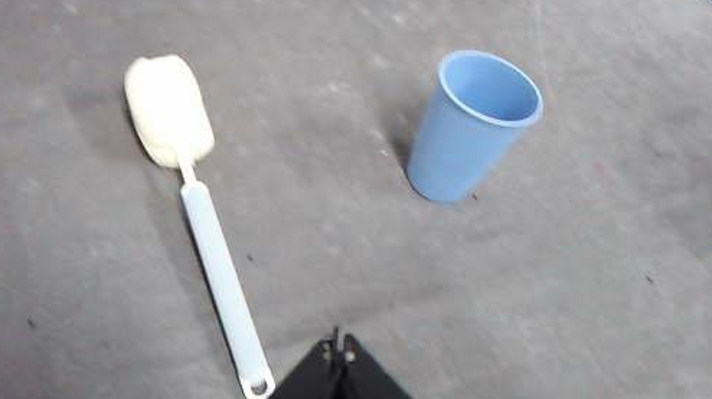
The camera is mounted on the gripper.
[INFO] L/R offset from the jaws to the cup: 4.5 inches to the right.
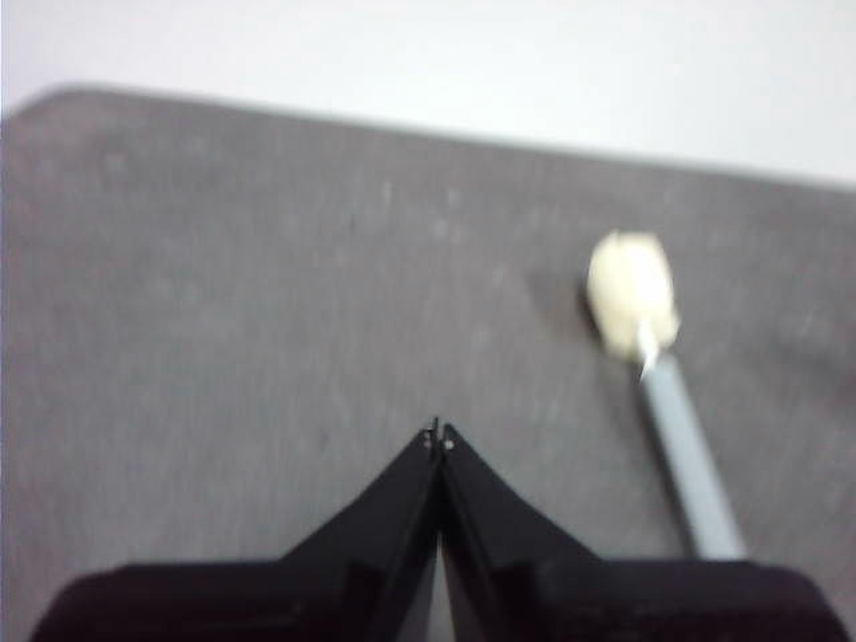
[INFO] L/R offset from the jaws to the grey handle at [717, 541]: 4.9 inches to the right.
